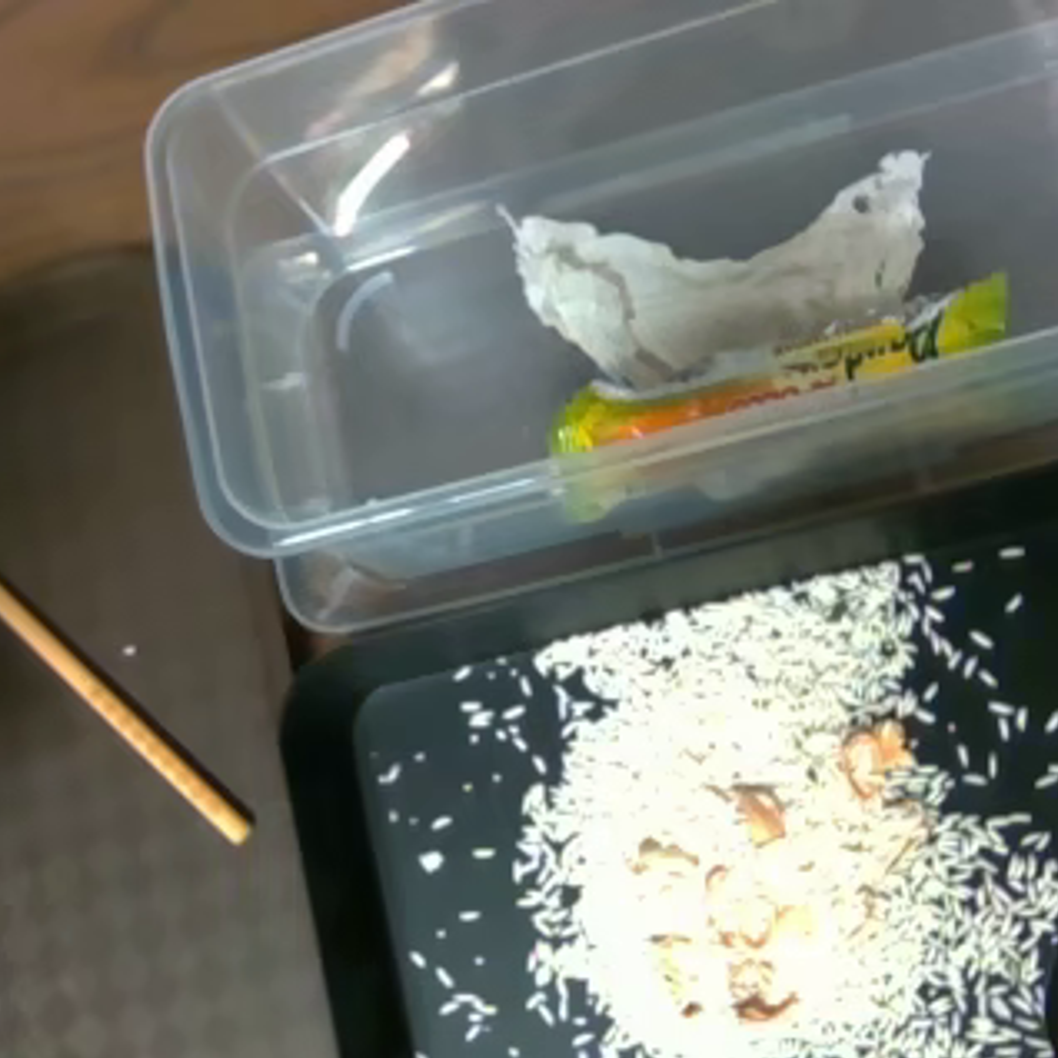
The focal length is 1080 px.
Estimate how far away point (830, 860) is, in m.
0.319
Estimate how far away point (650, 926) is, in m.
0.324
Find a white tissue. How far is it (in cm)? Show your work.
Location: (657, 311)
Endpoints: (535, 311), (921, 244)
Size in the image = sqrt((921 - 535)^2 + (311 - 244)^2) = 392 px
Actual size: about 11.8 cm
Distance from the camera = focal length * actual size / size in the image = 1080 * 11.8 / 392 = 32.5 cm
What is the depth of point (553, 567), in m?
0.342
